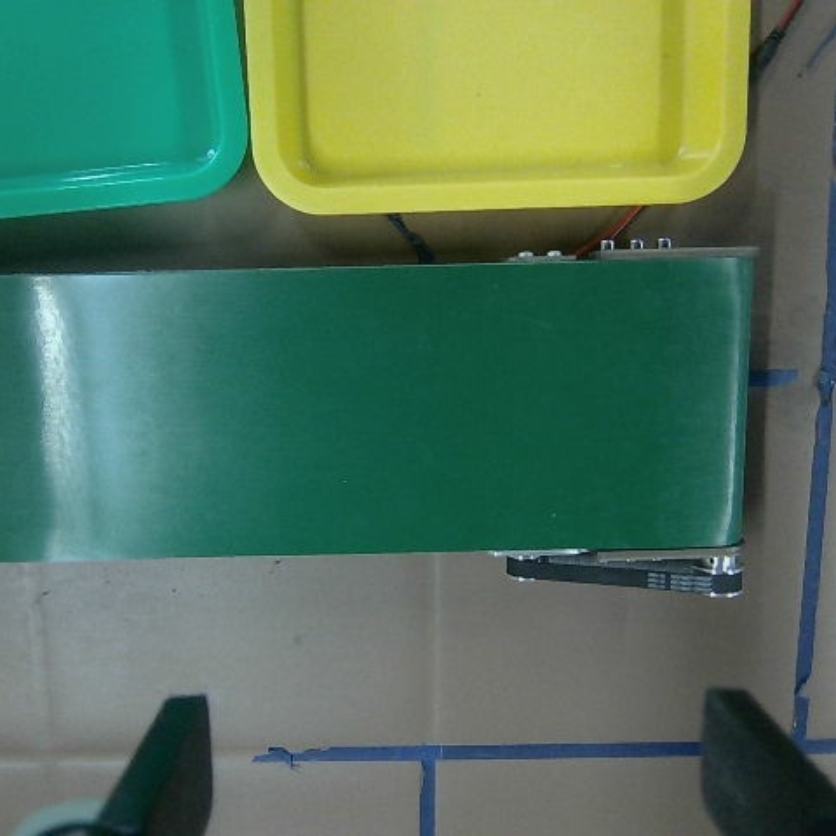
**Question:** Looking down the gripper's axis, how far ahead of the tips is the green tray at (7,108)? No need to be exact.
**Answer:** Approx. 31 centimetres.

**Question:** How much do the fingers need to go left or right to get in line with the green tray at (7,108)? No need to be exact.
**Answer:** Left 23 centimetres.

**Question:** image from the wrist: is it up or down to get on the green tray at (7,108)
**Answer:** Up.

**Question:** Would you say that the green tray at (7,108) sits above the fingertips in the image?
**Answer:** Yes.

